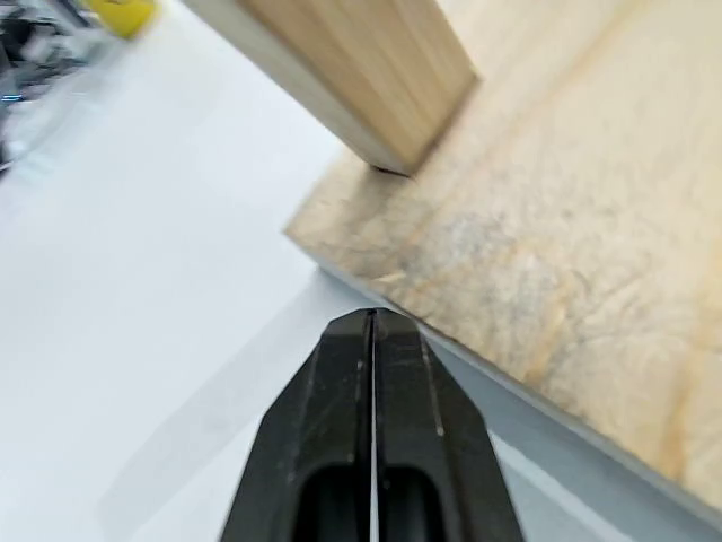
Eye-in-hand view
Q: Farther one, the surface at x=642, y=147 or the surface at x=228, y=384?
A: The surface at x=228, y=384 is the more distant one.
Q: Is the surface at x=564, y=117 farther from the camera than the surface at x=426, y=384, or is it the other way around?
A: Looks like the surface at x=564, y=117.
Q: Along the viewing direction, how far away is the surface at x=448, y=217? Use millimetres. A rough figure will do.
A: Somewhere near 97 mm.
Q: Tell me the distance from the camera to the surface at x=306, y=381. Use millimetres. A rough figure will do.
A: It's about 68 mm away.
Q: How far is it from the surface at x=642, y=147 over to the surface at x=306, y=381? Use millimetres. A rough figure will do.
A: Around 95 mm, point to point.
